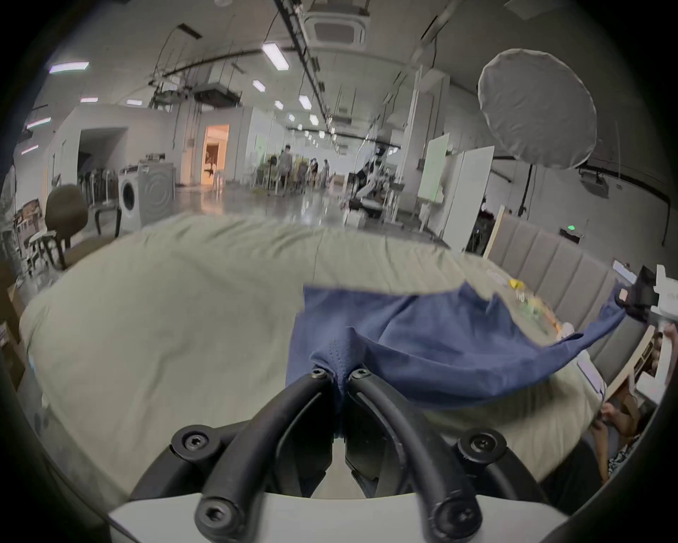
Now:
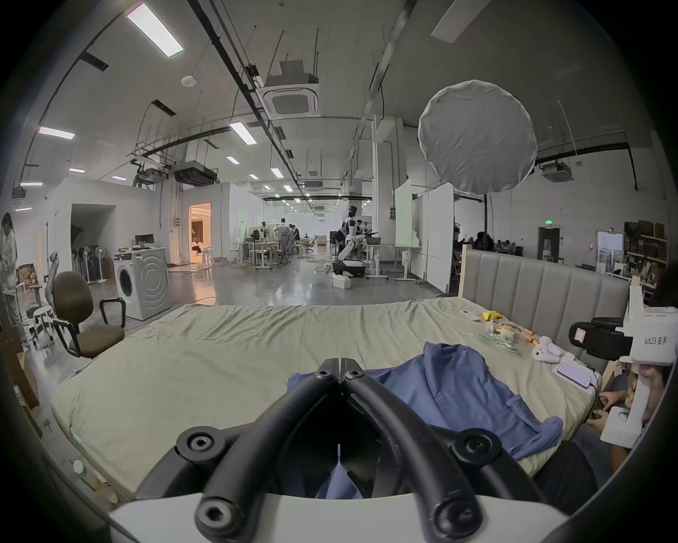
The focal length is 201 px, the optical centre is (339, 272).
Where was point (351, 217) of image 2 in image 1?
[377, 157]
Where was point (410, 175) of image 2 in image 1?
[447, 132]
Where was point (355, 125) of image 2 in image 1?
[398, 70]
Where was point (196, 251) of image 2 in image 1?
[209, 173]
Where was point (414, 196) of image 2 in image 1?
[448, 153]
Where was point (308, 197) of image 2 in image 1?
[333, 134]
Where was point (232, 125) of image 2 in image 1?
[264, 48]
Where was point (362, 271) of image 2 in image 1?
[378, 213]
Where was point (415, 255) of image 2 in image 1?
[436, 210]
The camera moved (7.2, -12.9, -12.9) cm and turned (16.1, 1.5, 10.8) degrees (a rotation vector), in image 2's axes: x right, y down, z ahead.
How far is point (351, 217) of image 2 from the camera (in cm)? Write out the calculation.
Same point in image 1: (377, 157)
Lens distortion: too large to triangulate
Depth ≈ 431.6 cm
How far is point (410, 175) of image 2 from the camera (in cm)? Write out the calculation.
Same point in image 1: (447, 132)
Lens distortion: too large to triangulate
Depth ≈ 623.9 cm
